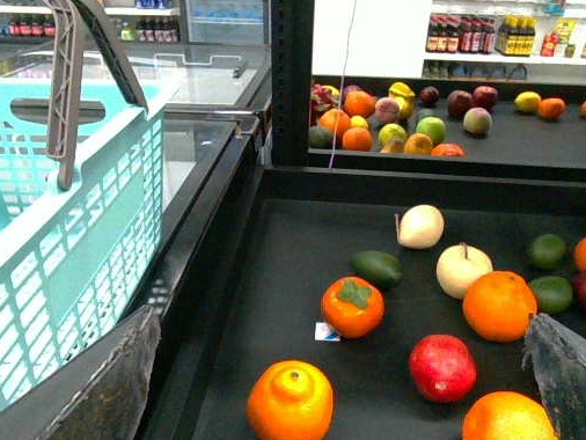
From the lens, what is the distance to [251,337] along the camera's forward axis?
0.65 metres

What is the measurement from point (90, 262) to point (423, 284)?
54.7 cm

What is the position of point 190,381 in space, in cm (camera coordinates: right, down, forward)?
(-11.3, 17.8, 50.7)

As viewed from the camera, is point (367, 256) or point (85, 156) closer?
point (85, 156)

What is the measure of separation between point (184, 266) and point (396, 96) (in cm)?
122.6

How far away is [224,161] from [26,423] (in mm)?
757

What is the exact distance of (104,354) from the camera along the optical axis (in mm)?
81

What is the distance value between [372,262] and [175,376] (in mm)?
361

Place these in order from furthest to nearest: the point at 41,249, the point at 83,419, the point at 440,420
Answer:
1. the point at 440,420
2. the point at 41,249
3. the point at 83,419

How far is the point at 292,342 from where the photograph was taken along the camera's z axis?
25.44 inches

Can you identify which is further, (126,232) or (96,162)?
(126,232)

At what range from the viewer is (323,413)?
0.48 metres

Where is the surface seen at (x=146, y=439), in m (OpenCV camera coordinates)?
(-0.140, 0.210, 0.438)

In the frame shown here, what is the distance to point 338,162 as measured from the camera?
1036mm

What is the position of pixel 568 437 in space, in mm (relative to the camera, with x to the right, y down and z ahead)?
(52, 41, 86)

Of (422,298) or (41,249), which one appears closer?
(41,249)

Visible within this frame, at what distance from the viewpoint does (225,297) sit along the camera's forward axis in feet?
2.16

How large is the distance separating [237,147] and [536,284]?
555 millimetres

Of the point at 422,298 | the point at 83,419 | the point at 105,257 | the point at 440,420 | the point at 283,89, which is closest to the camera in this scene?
the point at 83,419

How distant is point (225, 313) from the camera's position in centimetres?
66.3

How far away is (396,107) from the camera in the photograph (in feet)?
4.58

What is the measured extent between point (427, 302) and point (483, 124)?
83.4cm

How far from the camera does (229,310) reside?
2.287 ft
